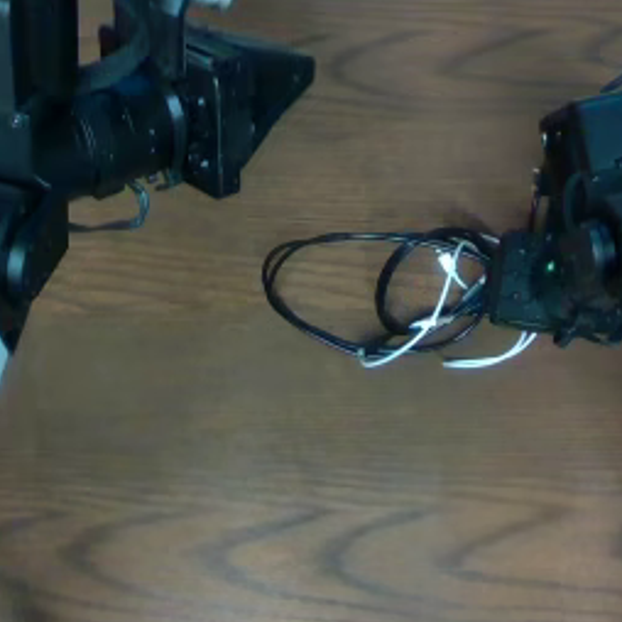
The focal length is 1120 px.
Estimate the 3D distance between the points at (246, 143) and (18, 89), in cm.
15.4
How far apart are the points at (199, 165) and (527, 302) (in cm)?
32.5
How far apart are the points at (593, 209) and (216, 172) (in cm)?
23.6
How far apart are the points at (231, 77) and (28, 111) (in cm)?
10.8
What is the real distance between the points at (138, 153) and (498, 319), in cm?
35.4
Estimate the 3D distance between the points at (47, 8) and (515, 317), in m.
0.440
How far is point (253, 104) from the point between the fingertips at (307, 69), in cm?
3.7
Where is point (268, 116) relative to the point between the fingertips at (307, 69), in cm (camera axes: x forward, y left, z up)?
-2.0, 2.2, -3.1
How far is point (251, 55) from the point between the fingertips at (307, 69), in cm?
6.5
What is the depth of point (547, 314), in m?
0.791
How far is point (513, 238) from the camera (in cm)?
79.5
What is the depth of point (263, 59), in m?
0.577
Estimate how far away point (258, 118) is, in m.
0.599
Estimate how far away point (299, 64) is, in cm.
60.6
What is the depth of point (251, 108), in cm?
61.3
